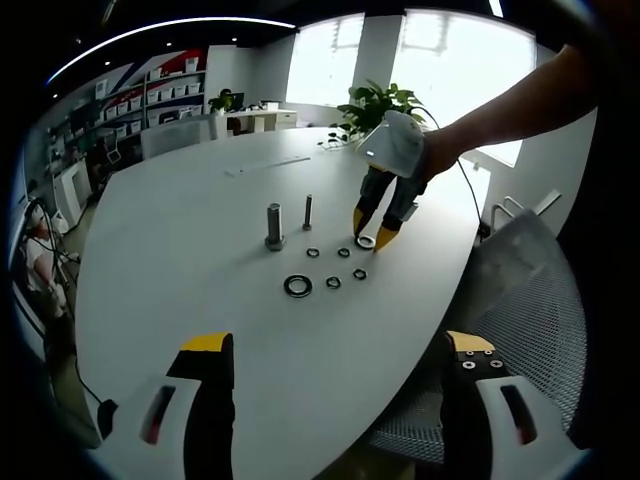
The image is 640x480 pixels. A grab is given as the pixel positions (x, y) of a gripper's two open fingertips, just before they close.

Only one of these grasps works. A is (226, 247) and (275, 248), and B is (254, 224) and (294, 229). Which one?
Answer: B

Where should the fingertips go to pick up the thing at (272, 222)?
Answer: [[260, 229], [289, 223]]

